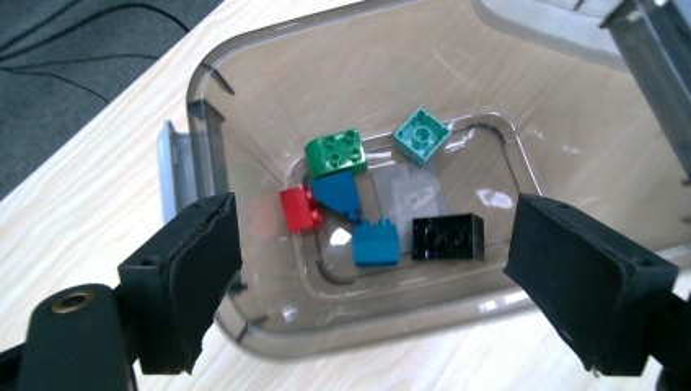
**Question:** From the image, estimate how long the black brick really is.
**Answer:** 4.9 cm.

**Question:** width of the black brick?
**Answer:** 3.1 cm.

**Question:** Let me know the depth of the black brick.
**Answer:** 25.0 cm.

